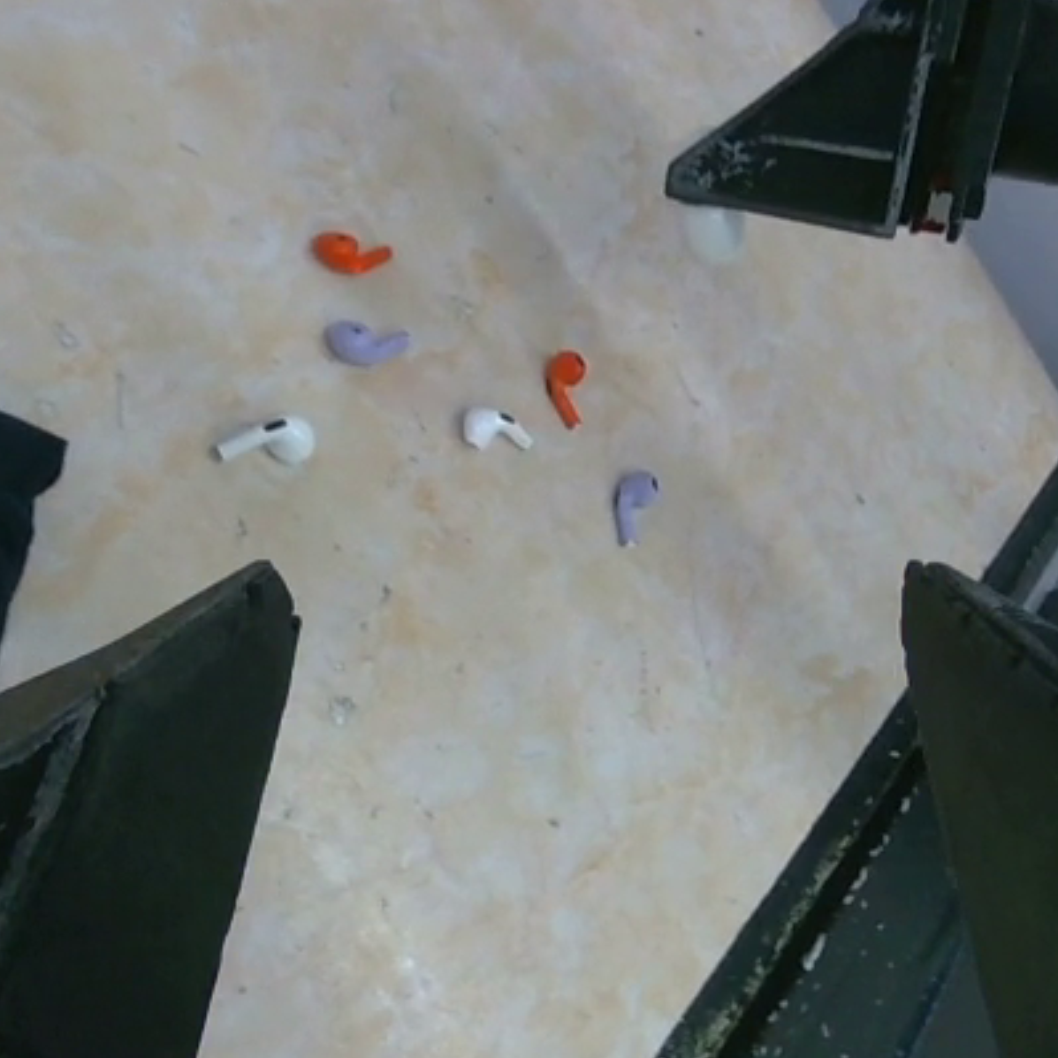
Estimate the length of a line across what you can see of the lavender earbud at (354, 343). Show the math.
Physical size ≈ 3.0 cm
Endpoints: (323, 337), (401, 353)
Size in pixels = √((401 - 323)² + (353 - 337)²) = 80 px
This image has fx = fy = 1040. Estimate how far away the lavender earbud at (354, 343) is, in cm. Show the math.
Distance from the camera = focal length × physical size / size in pixels = 1040 × 3.0 / 80 = 39.0 cm
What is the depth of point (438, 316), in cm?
41.5
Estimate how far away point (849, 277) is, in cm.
62.2
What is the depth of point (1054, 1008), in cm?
9.9
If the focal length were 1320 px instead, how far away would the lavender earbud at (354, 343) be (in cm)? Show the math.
Distance from the camera = focal length × physical size / size in pixels = 1320 × 3.0 / 80 = 49.5 cm
